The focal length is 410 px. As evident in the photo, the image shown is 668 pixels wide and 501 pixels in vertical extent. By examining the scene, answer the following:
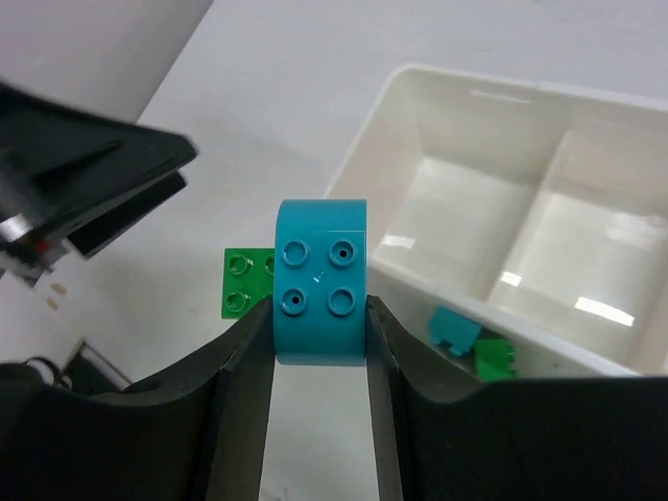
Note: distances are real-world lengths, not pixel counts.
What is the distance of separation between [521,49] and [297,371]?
0.34 metres

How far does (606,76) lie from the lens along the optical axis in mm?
323

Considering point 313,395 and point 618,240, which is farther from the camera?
point 313,395

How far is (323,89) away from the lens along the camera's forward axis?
0.43 metres

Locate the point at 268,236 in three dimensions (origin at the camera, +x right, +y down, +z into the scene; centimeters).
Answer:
(-6.4, -1.6, 39.1)

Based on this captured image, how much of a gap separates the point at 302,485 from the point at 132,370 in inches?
8.09

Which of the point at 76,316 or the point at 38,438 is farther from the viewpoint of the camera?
the point at 76,316

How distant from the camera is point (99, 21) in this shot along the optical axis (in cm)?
51.9

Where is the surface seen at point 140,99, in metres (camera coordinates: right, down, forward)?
(-0.284, -0.223, 0.594)

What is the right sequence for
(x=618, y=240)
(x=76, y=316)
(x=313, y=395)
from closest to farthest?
1. (x=618, y=240)
2. (x=313, y=395)
3. (x=76, y=316)

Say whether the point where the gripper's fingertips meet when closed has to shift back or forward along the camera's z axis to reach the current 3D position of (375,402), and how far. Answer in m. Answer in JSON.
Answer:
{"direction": "back", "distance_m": 0.041}

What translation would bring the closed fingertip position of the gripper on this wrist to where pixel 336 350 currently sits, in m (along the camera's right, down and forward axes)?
(0.005, 0.012, -0.015)

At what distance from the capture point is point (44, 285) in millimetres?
488

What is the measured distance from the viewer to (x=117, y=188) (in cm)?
19.1

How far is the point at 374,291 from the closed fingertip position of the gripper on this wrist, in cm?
19.0

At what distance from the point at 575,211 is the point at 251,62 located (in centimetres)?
38.7

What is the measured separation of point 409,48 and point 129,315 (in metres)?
0.39

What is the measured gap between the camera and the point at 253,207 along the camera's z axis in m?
0.41

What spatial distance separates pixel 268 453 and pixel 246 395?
10.20 inches

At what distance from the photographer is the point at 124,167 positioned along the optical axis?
0.20m

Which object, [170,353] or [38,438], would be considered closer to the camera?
[38,438]

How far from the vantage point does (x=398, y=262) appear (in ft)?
1.09

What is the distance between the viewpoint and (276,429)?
326 millimetres

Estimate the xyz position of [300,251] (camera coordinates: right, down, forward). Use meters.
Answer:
(-0.012, -0.001, 0.139)

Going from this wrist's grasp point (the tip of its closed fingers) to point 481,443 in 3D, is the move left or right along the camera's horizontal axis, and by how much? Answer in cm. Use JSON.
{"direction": "right", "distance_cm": 1.9}

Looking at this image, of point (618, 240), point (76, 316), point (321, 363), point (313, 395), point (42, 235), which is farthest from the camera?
point (76, 316)

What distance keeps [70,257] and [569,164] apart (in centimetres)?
52.5
